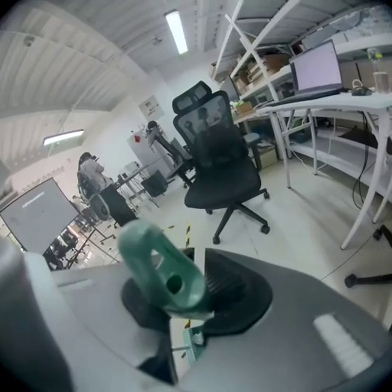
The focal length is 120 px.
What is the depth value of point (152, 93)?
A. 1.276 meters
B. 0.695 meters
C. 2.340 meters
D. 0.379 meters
C
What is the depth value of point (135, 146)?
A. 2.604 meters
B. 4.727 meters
A
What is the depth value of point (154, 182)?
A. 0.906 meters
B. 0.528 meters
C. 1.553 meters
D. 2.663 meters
D
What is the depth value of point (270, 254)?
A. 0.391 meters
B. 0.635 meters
B
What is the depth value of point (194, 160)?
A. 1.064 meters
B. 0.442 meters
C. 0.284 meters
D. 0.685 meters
A
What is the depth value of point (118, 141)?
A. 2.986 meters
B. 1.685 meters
A
